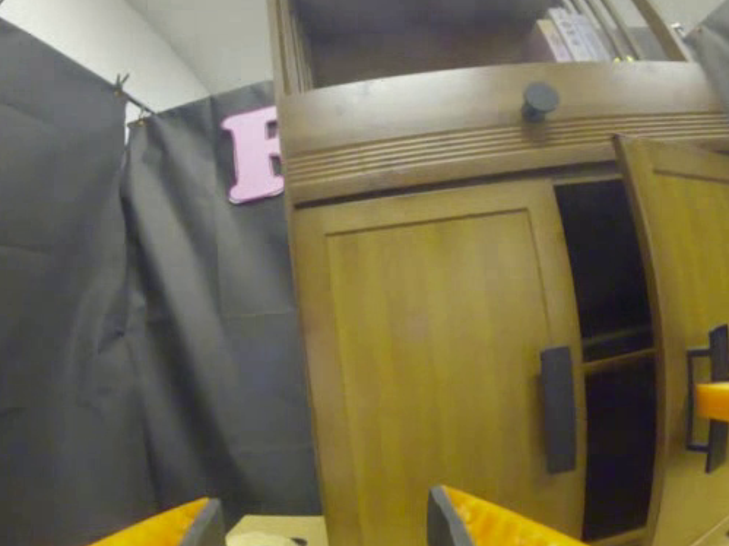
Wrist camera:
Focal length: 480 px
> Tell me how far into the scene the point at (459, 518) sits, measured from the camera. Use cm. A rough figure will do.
11
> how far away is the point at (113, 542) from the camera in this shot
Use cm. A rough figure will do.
9
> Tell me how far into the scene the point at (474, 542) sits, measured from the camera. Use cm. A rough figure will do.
10
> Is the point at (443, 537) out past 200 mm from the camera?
Nope.
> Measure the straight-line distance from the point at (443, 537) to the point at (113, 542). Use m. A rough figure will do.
0.09
